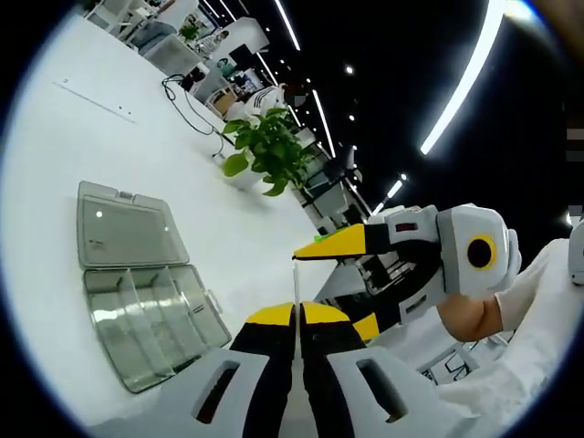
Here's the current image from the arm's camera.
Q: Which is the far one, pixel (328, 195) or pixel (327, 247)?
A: Pixel (328, 195).
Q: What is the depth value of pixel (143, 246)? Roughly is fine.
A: About 19 centimeters.
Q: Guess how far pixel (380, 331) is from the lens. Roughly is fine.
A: About 11 centimeters.
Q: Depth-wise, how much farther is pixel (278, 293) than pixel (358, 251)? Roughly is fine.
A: About 36 centimeters.
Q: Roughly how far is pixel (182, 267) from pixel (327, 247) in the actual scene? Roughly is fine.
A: About 20 centimeters.
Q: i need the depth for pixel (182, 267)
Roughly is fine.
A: About 22 centimeters.
